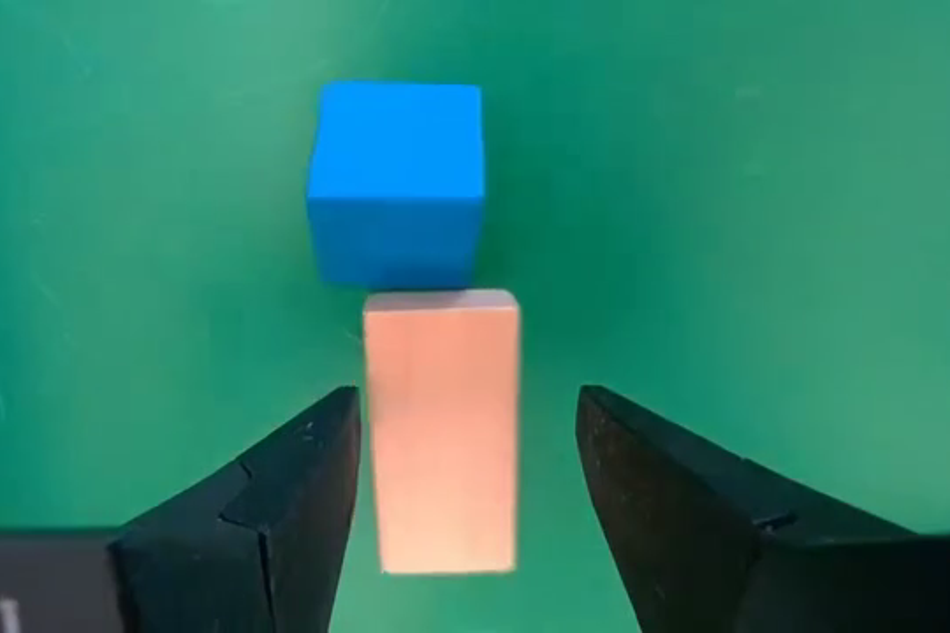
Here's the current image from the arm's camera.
- Tell me how far into the scene the salmon-pink bar sits, measured from the camera. Roughly is fine. Answer in a sentence.
- The range from the camera to the salmon-pink bar is 117 mm.
- Taking depth into account, what's the distance between the blue cube near (396, 181) and the salmon-pink bar near (444, 431)? Roughly is fine. Answer in a sentence.
- A straight line from the blue cube to the salmon-pink bar would be 51 mm long.
- Exceeds 60 mm in width: the blue cube? (Y/N)
- N.
